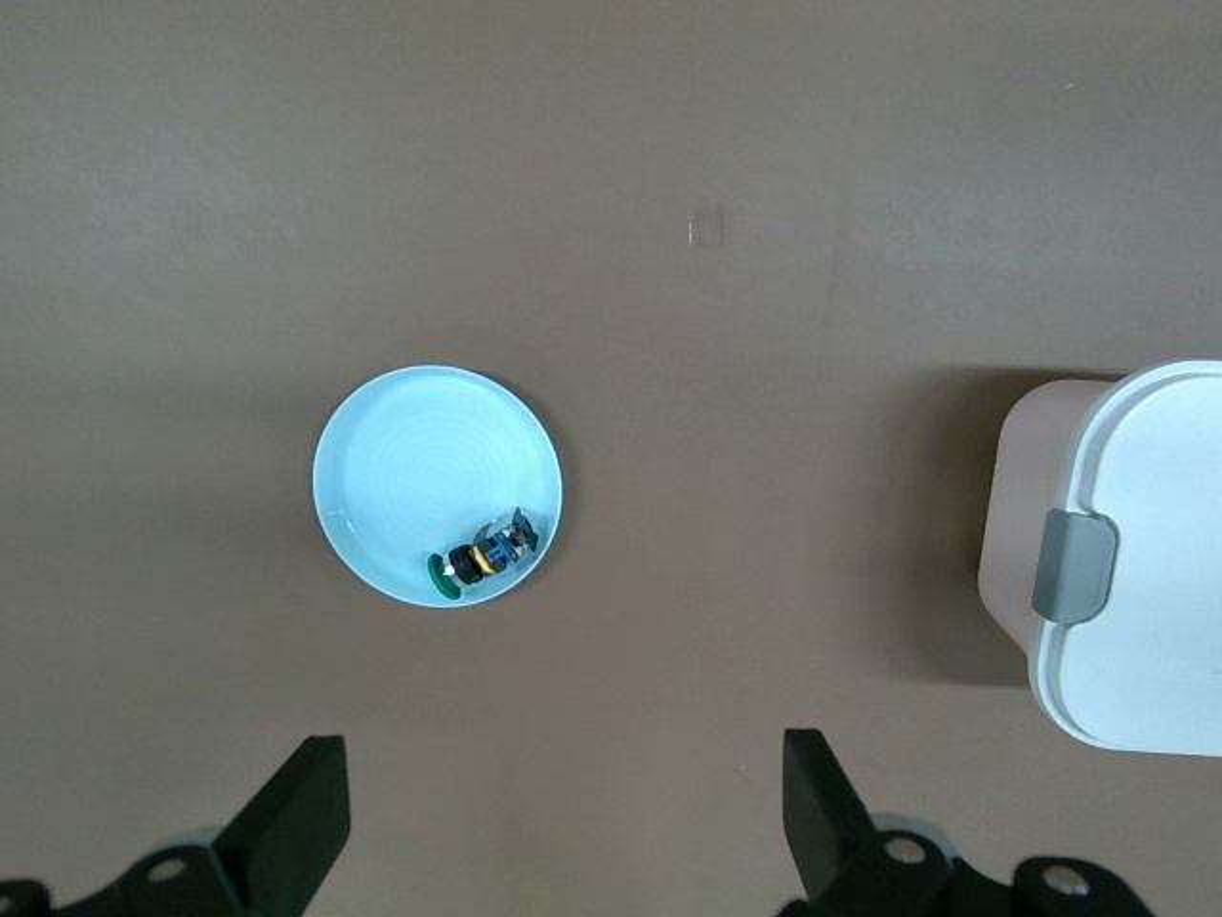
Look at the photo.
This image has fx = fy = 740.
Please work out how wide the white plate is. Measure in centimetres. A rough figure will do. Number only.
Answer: 18
